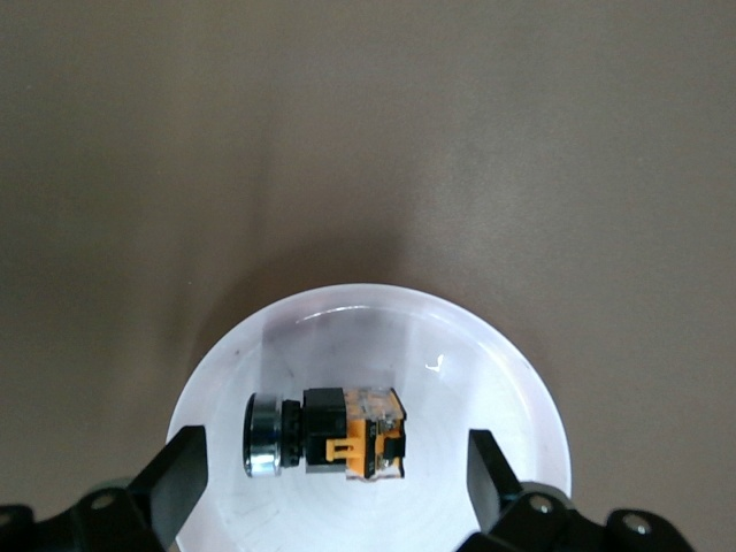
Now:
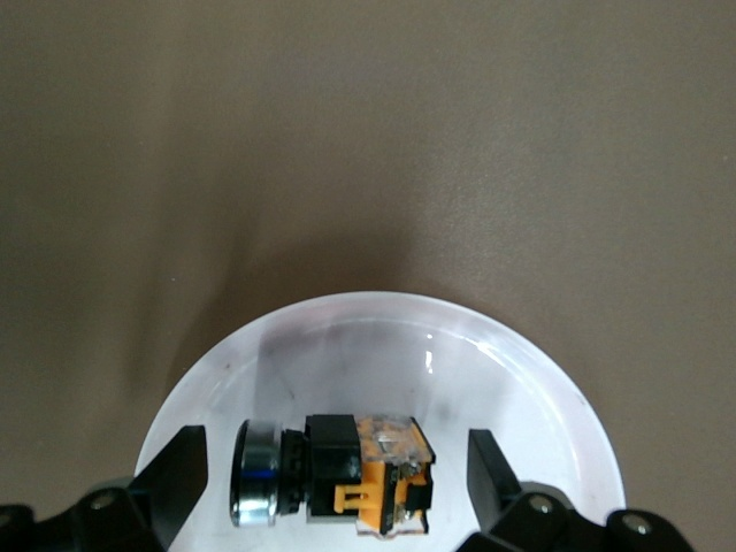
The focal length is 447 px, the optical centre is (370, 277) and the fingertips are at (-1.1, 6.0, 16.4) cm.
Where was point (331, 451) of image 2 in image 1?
[322, 414]
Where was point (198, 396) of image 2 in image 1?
[213, 378]
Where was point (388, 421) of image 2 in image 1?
[371, 391]
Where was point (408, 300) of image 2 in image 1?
[386, 291]
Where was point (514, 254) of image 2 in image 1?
[481, 248]
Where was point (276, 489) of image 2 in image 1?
[279, 445]
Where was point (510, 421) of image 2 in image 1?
[475, 389]
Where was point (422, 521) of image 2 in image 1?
[399, 468]
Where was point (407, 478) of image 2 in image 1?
[384, 433]
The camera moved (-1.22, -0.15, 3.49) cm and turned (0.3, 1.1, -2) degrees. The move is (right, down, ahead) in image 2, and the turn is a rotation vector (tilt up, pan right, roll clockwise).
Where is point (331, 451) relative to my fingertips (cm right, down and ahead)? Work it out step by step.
Same point in image 1: (322, 414)
Lens distortion: small
Corrected for the turn = (322, 414) rotated by (-0.3, -1.1, 2) degrees = (308, 415)
Disparity in y = 415 − 451 = -36 px
Pixels from centre = 415 − 277 = 138 px
Depth = (focal length × move down − pixels from centre × move ahead) / disparity = (447 × (-0.15) − 138 × 3.49) / (-36) = (-67.05 − 481.62) / (-36) = -548.67 / (-36) = 15.2 cm
Right of the camera = (x − centre x) × depth / focal length = (331 − 370) × 15.2 / 447 = -1.3 cm
Down from the camera = (y − centre y) × depth / focal length = (451 − 277) × 15.2 / 447 = 5.9 cm
Offset = (right, down, depth) − fingertips = (-1.3, 5.9, 15.2) − (-1.1, 6.0, 16.4) = (-0.2, -0.1, -1.2) cm
Would closing now pinch that exact spot? yes
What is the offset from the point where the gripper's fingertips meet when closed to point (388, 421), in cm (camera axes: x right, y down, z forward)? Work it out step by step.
Same point in image 1: (371, 391)
Lens distortion: small
Corrected for the turn = (371, 391) rotated by (-0.3, -1.1, 2) degrees = (358, 393)
Disparity in x = 358 − 388 = -30 px
Pixels from centre = 358 − 370 = -12 px
Depth = (focal length × move right − pixels from centre × move ahead) / disparity = (447 × (-1.22) − (-12) × 3.49) / (-30) = (-545.34 − (-41.88)) / (-30) = -503.46 / (-30) = 16.8 cm
Right of the camera = (x − centre x) × depth / focal length = (388 − 370) × 16.8 / 447 = 0.7 cm
Down from the camera = (y − centre y) × depth / focal length = (421 − 277) × 16.8 / 447 = 5.4 cm
Offset = (right, down, depth) − fingertips = (0.7, 5.4, 16.8) − (-1.1, 6.0, 16.4) = (1.8, -0.6, 0.4) cm
Would closing now pinch that exact spot? yes
